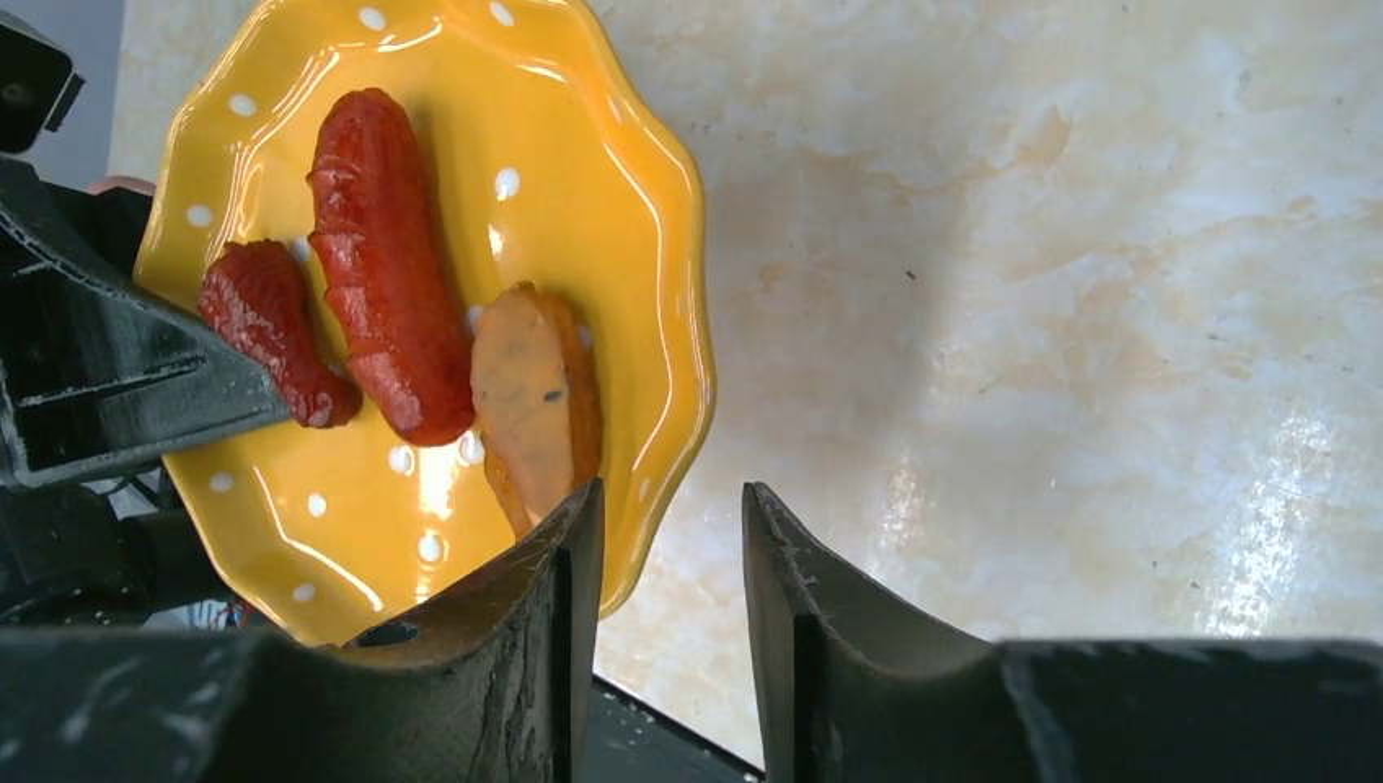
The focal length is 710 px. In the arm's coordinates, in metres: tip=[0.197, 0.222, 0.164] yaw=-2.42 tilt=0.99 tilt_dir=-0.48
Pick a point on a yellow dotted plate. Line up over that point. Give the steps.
Yellow dotted plate: pixel (348, 517)
Spot straight below the gripper: (862, 457)
Error right in the image ≈ -0.124 m
Error up in the image ≈ -0.016 m
Image right, in the arm's axes = (cos(yaw), sin(yaw)) = (cos(-2.42), sin(-2.42)) = (-0.751, -0.661)
Image up, in the arm's axes = (-sin(yaw), cos(yaw)) = (0.661, -0.751)
Move = error right × image right + error up × image up = -0.124 × (-0.751, -0.661) + (-0.016) × (0.661, -0.751) = (0.083, 0.094) m
Target = tip + move = (0.197, 0.222) + (0.083, 0.094) = (0.280, 0.316) m
Length of the move = √(0.083² + 0.094²) = 0.125 m
Lined up to begin with (within 0.02 m)? 0.125 ≥ 0.02, so no
